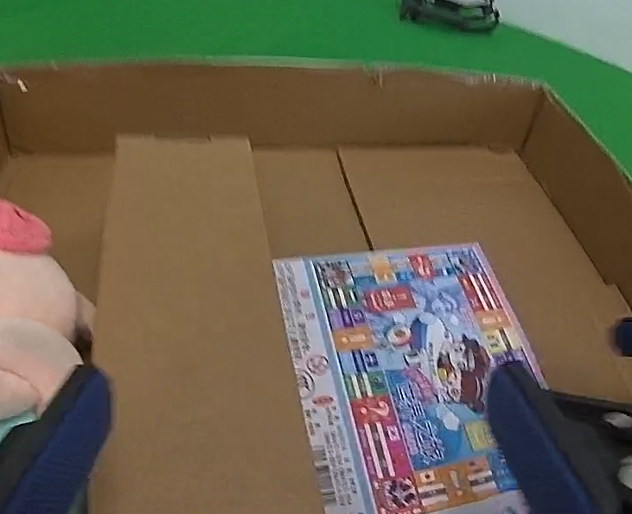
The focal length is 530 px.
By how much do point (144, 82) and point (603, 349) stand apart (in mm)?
397

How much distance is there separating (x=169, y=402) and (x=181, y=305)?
0.162 feet

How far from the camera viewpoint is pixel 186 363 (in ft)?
0.696

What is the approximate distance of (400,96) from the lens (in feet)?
1.455

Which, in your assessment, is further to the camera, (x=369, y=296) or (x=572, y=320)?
(x=572, y=320)

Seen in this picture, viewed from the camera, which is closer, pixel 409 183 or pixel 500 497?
pixel 500 497

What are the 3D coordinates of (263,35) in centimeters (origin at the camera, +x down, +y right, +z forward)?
(-30.4, -7.1, 68.8)

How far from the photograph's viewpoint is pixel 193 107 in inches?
15.96

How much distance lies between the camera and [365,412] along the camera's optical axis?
244mm

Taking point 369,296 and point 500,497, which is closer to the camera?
point 500,497

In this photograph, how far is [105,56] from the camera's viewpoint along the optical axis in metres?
0.586

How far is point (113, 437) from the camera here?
0.600 ft

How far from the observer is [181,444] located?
187 mm

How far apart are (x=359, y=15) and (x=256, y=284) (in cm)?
69.1

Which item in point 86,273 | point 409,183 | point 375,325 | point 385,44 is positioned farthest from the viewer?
point 385,44

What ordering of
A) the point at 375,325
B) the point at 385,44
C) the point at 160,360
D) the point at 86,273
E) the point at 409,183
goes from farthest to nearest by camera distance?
the point at 385,44, the point at 409,183, the point at 86,273, the point at 375,325, the point at 160,360

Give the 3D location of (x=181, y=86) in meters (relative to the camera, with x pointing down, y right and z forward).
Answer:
(-0.132, -0.105, 0.392)

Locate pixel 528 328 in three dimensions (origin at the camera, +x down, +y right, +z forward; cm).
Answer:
(5.2, 14.9, 35.1)

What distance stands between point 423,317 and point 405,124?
0.769 ft

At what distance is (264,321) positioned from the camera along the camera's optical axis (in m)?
0.235

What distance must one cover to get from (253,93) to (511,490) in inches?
13.29

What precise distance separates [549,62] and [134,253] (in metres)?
0.787

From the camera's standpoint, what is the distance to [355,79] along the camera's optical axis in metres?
0.423
